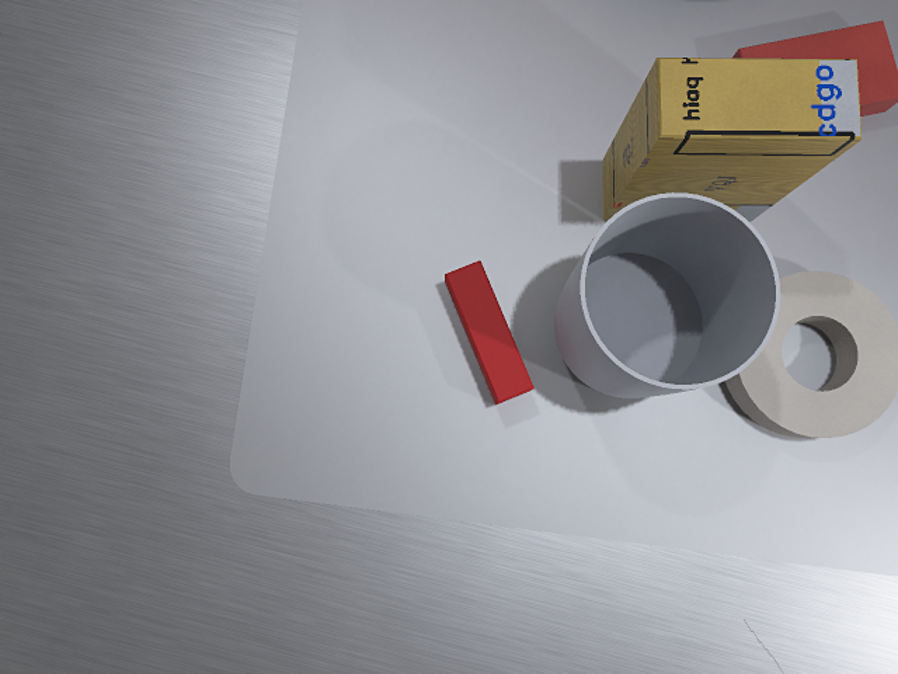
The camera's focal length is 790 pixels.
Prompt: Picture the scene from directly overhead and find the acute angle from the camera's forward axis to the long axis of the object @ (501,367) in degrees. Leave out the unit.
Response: 20

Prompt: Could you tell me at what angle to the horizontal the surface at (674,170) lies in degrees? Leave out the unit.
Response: 90

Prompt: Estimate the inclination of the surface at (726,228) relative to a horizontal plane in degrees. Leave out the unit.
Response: 90

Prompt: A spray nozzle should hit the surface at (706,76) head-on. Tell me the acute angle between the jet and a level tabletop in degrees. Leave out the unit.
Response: 90

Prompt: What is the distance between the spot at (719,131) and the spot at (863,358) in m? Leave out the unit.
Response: 0.134

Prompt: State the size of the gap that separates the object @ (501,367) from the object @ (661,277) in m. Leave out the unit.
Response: 0.018

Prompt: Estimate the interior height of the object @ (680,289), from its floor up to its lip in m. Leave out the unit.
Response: 0.076

